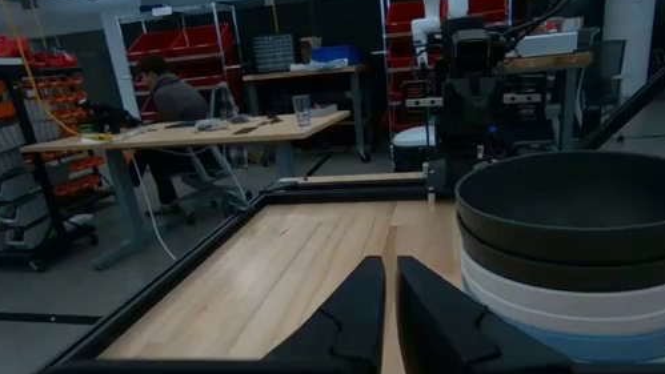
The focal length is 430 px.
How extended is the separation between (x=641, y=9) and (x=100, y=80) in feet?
20.315

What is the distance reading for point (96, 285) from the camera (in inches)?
111.23

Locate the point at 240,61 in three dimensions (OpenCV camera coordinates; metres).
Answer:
(-1.104, -1.512, 5.363)

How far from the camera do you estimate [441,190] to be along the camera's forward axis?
2.486 ft

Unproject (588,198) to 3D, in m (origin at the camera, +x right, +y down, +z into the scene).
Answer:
(0.202, 0.009, 0.327)

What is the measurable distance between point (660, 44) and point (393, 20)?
9.943 ft

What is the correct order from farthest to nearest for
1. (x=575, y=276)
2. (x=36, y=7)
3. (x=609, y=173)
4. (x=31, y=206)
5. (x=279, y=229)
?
(x=36, y=7), (x=31, y=206), (x=279, y=229), (x=609, y=173), (x=575, y=276)

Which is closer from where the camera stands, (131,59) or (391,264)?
(391,264)

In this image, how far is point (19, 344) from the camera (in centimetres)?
226.7

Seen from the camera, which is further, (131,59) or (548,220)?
(131,59)

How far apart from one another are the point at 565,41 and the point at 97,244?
3.644 m

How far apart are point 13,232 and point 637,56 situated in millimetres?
6034

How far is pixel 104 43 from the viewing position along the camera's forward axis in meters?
5.461

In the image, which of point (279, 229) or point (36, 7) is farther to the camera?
point (36, 7)

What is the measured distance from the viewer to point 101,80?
17.741 feet

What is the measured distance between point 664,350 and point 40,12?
636.7 cm

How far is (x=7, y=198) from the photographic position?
3.096m

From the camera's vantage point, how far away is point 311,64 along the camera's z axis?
495.6 cm

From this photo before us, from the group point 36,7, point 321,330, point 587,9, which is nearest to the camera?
point 321,330

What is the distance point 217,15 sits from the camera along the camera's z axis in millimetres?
5342

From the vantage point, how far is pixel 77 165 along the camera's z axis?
3.853 meters

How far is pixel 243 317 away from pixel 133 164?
335.8cm

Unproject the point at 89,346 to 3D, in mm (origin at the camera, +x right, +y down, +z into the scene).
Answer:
(-236, 156, 424)
